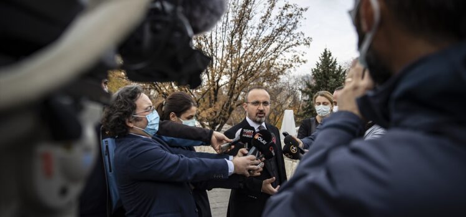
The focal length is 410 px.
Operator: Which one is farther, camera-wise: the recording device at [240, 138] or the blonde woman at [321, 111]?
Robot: the blonde woman
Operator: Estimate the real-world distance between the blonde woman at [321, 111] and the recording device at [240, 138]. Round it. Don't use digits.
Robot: five feet
